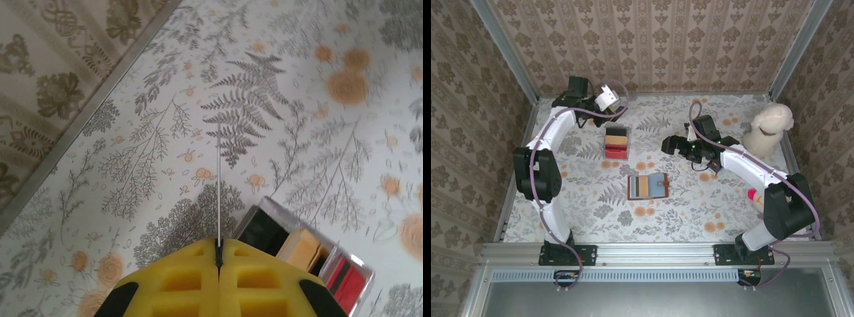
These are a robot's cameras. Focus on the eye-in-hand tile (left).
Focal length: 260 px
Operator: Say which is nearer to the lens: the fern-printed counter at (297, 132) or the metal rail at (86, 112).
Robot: The fern-printed counter.
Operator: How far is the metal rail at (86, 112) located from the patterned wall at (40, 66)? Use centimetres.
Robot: 8.1 centimetres.
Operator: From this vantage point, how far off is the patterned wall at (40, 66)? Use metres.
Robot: 0.297 metres.
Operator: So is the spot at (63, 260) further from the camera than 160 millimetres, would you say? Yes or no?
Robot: Yes.
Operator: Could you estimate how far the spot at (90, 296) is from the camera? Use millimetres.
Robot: 266 millimetres.
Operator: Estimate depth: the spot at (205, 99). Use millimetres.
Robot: 324 millimetres.
